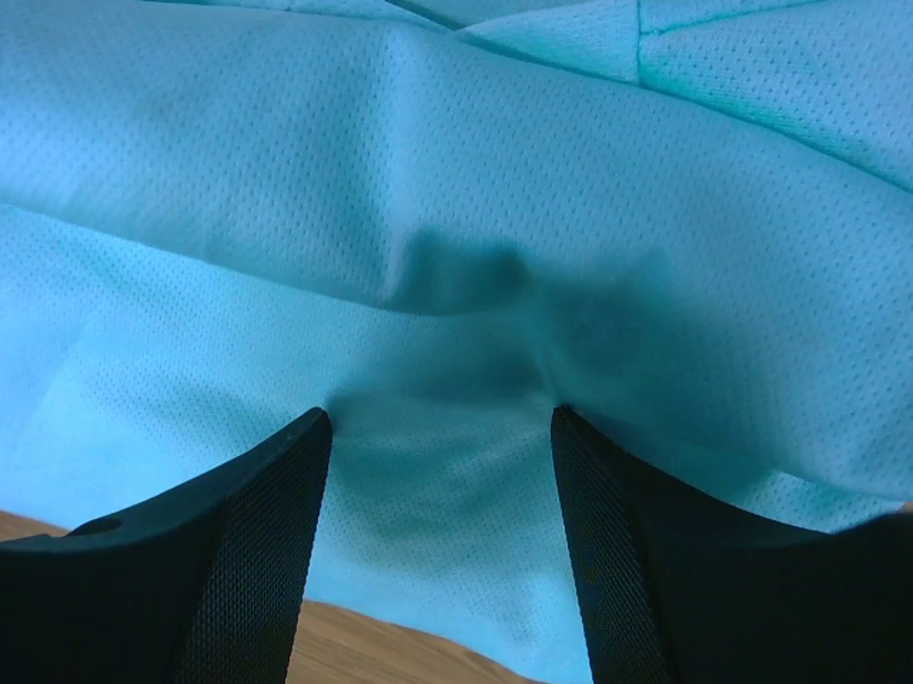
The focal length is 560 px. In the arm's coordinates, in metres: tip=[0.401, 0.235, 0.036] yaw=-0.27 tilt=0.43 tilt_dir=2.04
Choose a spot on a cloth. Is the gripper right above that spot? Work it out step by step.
Cloth: pixel (401, 220)
Spot straight below the gripper: (437, 418)
Offset right in the image ≈ 0.002 m
Offset up in the image ≈ 0.062 m
Image right, in the arm's axes = (cos(yaw), sin(yaw)) = (cos(-0.27), sin(-0.27)) = (0.964, -0.267)
Image up, in the arm's axes = (-sin(yaw), cos(yaw)) = (0.267, 0.964)
Move = offset right · image right + offset up · image up = 0.002 · (0.964, -0.267) + 0.062 · (0.267, 0.964) = (0.018, 0.059) m
Target = tip + move = (0.401, 0.235) + (0.018, 0.059) = (0.419, 0.294) m
Distance to move = √(0.018² + 0.059²) = 0.062 m
Lined up (within 0.02 m)? 0.062 ≥ 0.02, so no
